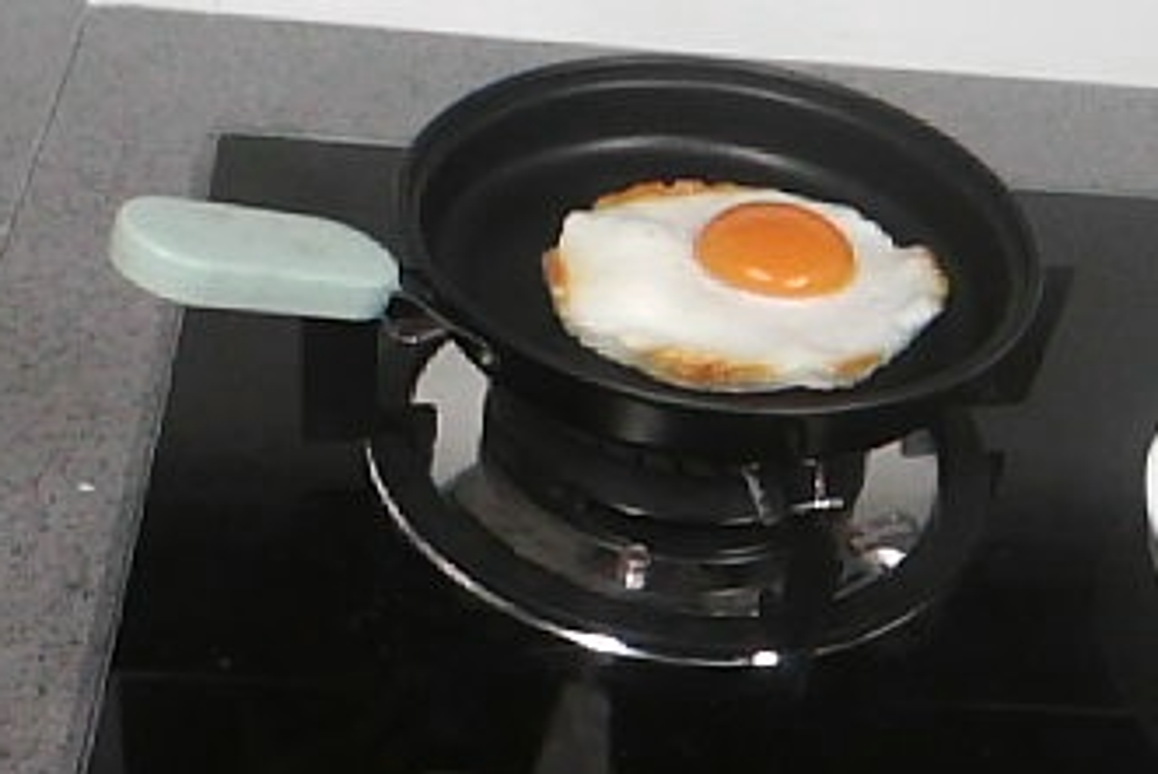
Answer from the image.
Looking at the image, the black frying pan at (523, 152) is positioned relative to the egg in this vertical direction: up.
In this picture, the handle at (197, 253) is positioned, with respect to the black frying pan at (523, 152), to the left.
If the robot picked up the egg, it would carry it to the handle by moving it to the left in the frame.
